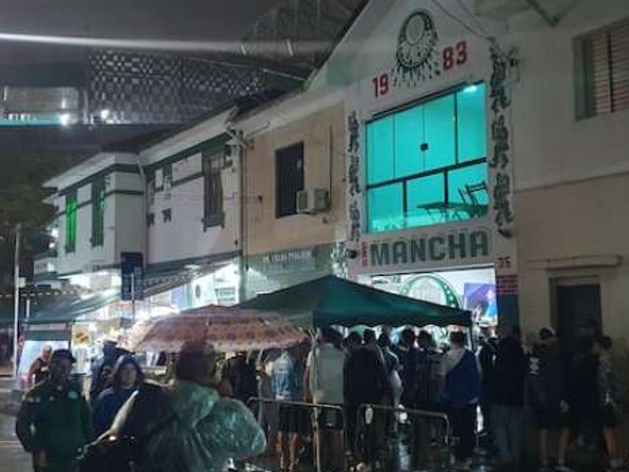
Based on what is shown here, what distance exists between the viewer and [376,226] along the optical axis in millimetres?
15296

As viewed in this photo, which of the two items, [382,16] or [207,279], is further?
[207,279]

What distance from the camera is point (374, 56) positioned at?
50.4 feet

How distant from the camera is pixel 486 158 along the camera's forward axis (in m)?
12.9

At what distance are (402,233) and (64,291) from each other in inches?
899

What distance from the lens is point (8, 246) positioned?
37787 mm

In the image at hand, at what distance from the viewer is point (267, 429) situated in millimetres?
11079

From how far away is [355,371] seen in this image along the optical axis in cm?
1012

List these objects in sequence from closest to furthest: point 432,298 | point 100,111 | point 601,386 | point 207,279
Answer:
point 601,386 → point 432,298 → point 207,279 → point 100,111

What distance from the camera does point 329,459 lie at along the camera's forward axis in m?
9.74

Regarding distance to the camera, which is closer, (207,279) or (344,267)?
(344,267)

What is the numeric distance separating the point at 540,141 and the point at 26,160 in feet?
91.5

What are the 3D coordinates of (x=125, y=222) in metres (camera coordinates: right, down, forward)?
(-5.71, -0.41, 24.40)

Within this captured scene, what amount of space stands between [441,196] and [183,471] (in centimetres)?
1060

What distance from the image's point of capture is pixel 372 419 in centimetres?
1006

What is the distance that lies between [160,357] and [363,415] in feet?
27.5

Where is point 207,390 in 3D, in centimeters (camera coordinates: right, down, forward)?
(-57, 82, 431)

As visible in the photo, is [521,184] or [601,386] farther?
[521,184]

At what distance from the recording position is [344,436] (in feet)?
27.1

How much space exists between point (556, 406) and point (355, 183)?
6.37 metres

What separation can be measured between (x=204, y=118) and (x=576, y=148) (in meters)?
11.1

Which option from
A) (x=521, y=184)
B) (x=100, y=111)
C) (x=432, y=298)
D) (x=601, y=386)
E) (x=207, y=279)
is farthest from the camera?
(x=100, y=111)

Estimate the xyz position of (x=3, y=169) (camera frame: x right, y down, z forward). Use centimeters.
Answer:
(-1346, -287, 3485)
